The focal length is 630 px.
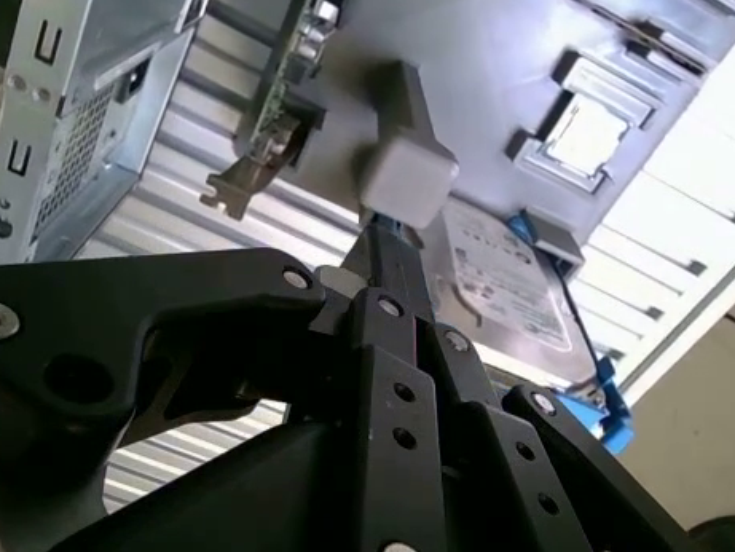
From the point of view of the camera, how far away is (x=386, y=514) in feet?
0.22

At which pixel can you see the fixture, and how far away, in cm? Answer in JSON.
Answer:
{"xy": [487, 82], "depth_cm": 34.0}

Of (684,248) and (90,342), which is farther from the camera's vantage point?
(684,248)

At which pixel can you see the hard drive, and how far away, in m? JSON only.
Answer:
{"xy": [503, 295], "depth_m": 0.296}

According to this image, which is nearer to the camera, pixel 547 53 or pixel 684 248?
pixel 547 53

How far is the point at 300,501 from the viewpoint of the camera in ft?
0.24

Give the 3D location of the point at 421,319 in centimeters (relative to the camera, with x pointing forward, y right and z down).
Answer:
(12.8, 1.1, 0.9)

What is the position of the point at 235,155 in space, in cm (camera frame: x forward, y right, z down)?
(36.8, -7.7, -7.0)

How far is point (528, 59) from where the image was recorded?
1.096 feet

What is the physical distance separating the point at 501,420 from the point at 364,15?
27.3 cm

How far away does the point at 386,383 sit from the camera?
0.299 feet

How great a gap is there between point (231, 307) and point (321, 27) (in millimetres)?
203

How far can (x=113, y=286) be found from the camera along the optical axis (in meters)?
0.09

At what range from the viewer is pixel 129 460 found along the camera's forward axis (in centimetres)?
48.6

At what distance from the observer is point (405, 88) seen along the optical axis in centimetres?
28.8

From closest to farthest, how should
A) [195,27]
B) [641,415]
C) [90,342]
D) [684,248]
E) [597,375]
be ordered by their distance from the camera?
[90,342]
[597,375]
[195,27]
[684,248]
[641,415]

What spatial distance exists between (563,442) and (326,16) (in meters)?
0.21

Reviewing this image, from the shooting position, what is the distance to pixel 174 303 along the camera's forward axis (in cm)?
8.9

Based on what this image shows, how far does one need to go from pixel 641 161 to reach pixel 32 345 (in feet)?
1.18
